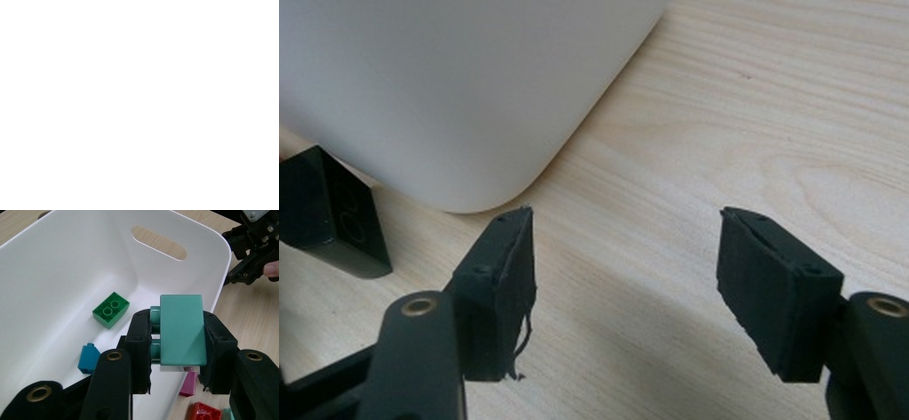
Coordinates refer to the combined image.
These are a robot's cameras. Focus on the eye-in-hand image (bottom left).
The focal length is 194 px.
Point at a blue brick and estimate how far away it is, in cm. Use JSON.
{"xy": [88, 358], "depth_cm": 23.8}
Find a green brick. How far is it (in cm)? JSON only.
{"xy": [111, 309], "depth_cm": 28.5}
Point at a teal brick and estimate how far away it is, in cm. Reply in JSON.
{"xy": [181, 329], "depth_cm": 9.4}
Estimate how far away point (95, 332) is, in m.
0.290
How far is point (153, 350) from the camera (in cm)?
9.2
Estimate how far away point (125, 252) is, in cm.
29.8
